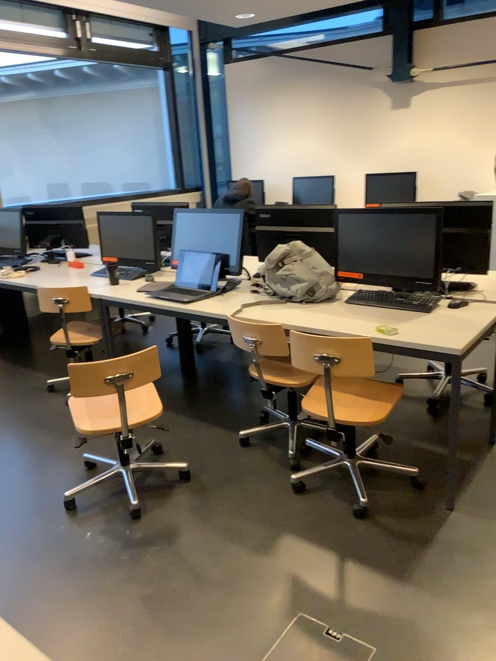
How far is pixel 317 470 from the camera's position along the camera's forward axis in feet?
8.55

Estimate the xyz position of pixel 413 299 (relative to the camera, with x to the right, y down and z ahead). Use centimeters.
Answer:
(83, -12, 275)

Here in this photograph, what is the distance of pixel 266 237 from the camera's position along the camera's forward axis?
11.7 ft

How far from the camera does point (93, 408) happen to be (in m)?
2.50

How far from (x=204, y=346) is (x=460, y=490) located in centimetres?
245

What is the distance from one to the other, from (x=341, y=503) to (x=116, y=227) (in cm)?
254

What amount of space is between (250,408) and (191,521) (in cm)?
110

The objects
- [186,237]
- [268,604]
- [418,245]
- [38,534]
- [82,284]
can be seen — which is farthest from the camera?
[82,284]

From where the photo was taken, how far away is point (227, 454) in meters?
2.89

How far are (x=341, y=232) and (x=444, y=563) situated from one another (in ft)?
5.43

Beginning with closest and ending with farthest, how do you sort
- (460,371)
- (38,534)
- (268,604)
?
1. (268,604)
2. (38,534)
3. (460,371)

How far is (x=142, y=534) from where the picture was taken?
2303 mm

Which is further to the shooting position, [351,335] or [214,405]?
[214,405]

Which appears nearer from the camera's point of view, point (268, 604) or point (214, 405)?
point (268, 604)

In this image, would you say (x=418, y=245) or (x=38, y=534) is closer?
(x=38, y=534)

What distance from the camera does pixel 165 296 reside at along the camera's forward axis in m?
3.31

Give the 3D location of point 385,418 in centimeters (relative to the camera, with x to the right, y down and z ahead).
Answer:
(77, 53, 306)

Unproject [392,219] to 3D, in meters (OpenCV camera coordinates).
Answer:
(0.71, -0.51, 2.68)

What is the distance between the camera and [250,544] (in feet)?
7.23

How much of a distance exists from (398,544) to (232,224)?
1972 millimetres

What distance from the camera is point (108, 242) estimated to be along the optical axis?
4.03m

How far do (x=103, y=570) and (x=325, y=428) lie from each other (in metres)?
1.35

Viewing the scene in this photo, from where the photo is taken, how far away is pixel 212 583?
201 centimetres
